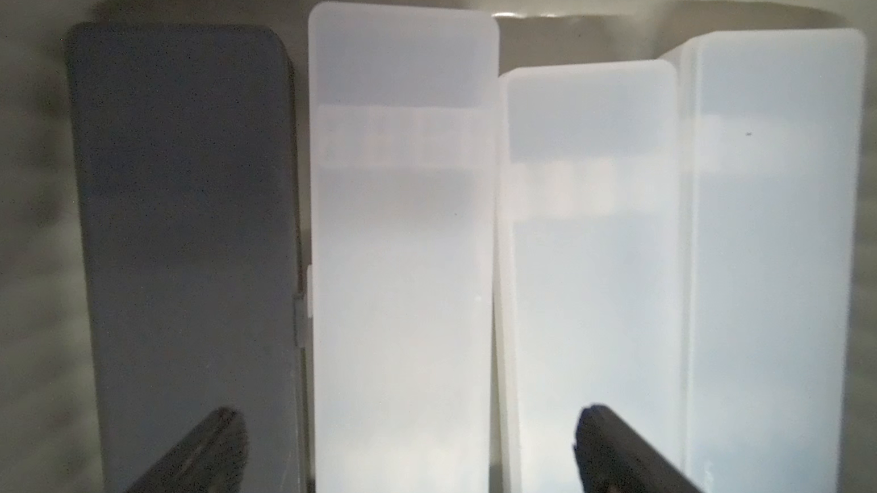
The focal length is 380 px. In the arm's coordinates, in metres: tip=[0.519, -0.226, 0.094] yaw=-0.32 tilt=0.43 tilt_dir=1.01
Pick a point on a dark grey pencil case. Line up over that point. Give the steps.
Dark grey pencil case: at (186, 197)
Where the gripper would land: (388, 338)
Offset right in the picture ≈ -0.069 m
Offset up in the picture ≈ 0.053 m
Picture right, in the arm's axes = (cos(yaw), sin(yaw)) = (cos(-0.32), sin(-0.32)) = (0.949, -0.315)
Picture up, in the arm's axes = (-sin(yaw), cos(yaw)) = (0.315, 0.949)
Move = offset right × picture right + offset up × picture up = -0.069 × (0.949, -0.315) + 0.053 × (0.315, 0.949) = (-0.049, 0.072) m
Goal = tip + move = (0.519, -0.226) + (-0.049, 0.072) = (0.470, -0.154) m
Length of the move = √((-0.049)² + 0.072²) = 0.087 m
Lined up before the move (within 0.02 m)? 0.087 ≥ 0.02, so no
